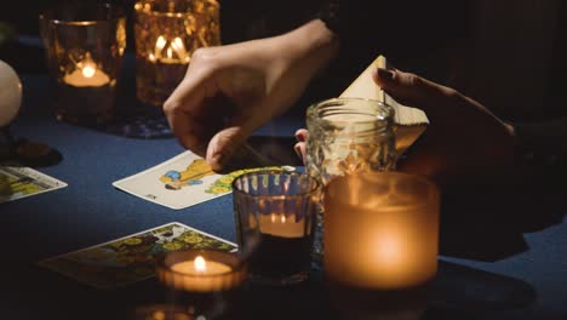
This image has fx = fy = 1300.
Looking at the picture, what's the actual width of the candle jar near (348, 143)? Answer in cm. 6.0cm
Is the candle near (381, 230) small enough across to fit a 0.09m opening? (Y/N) Y
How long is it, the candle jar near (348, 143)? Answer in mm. 101mm
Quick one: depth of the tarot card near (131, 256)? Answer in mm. 804mm
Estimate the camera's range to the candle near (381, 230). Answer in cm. 70.4cm
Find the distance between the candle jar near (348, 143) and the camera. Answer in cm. 79.7cm
